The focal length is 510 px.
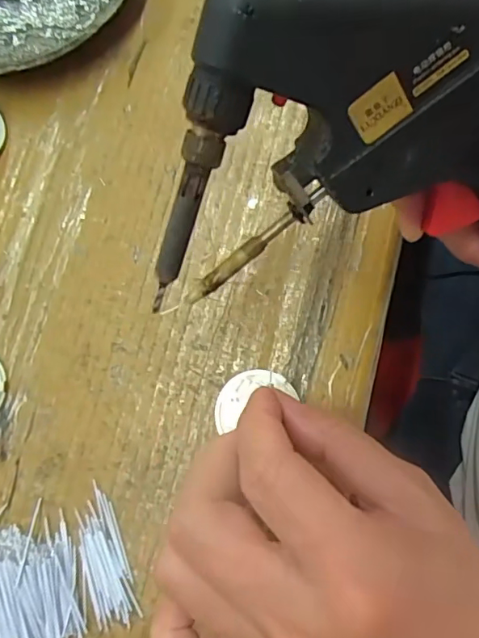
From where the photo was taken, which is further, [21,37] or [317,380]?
[21,37]

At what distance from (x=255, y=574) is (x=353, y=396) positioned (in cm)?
9.6

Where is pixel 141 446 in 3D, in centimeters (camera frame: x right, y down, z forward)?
(-4.5, 5.9, 24.1)

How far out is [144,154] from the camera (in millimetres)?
261

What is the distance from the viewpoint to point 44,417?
0.820 feet

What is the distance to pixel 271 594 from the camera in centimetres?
15.6

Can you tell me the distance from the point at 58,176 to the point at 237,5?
0.554 ft

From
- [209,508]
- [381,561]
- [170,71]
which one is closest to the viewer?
[381,561]

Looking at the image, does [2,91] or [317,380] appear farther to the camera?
[2,91]

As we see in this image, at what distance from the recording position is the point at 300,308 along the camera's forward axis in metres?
0.24

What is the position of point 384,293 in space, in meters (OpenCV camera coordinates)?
(0.071, -0.013, 0.240)

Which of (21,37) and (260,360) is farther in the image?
(21,37)

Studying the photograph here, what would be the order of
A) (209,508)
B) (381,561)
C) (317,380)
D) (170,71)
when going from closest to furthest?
1. (381,561)
2. (209,508)
3. (317,380)
4. (170,71)

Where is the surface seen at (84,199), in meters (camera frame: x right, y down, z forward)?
(-0.079, -0.062, 0.262)

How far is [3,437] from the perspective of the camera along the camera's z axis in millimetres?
251

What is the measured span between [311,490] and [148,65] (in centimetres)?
22.8

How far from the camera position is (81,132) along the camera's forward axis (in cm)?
26.8

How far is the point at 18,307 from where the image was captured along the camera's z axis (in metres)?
0.26

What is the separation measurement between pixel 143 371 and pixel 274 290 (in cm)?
7.4

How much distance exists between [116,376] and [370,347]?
4.77 inches

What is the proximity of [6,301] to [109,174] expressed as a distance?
82 mm

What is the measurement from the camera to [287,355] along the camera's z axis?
0.779 feet

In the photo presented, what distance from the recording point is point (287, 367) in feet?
0.78
